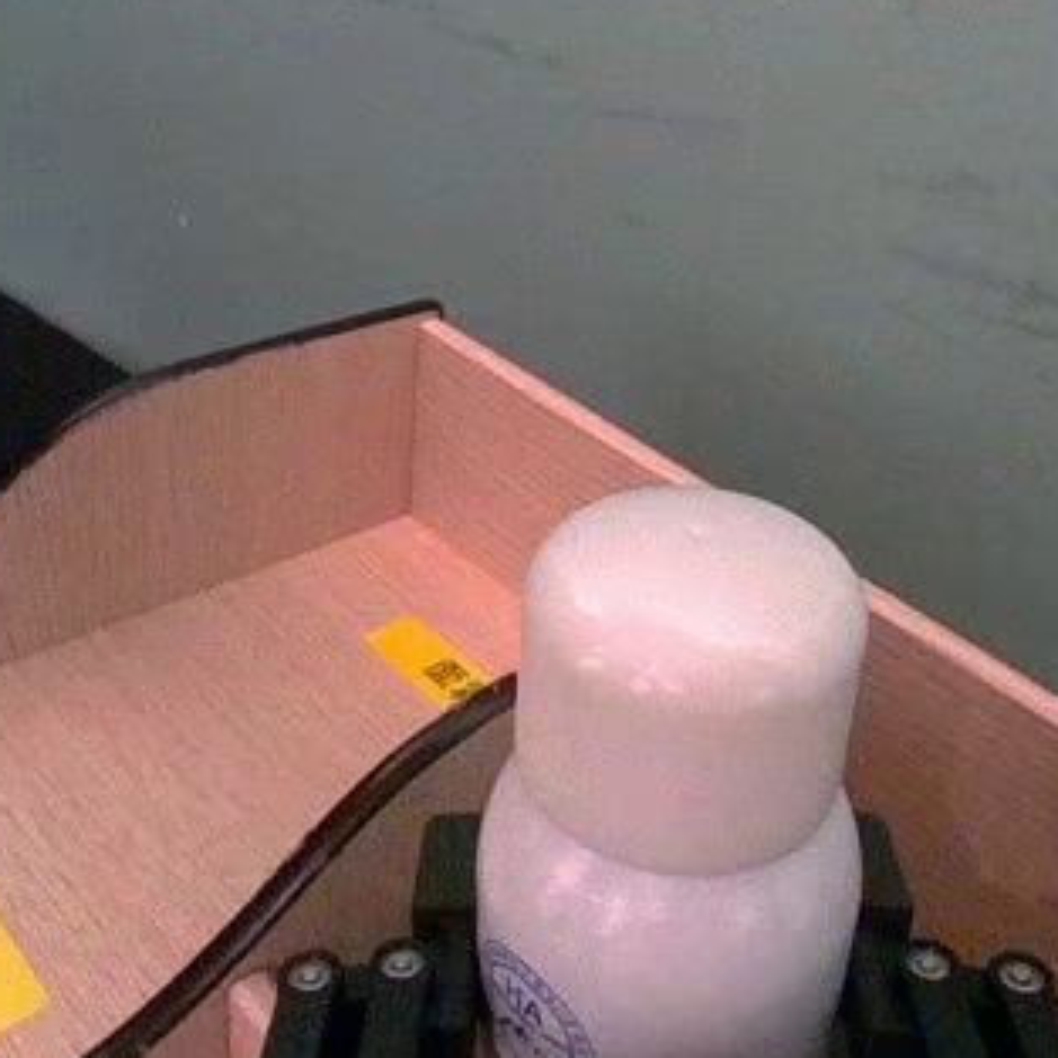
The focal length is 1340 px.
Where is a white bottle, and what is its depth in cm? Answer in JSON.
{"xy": [664, 873], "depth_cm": 12.7}
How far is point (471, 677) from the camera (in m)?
0.283
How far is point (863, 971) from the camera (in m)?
0.142
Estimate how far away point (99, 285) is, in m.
0.555
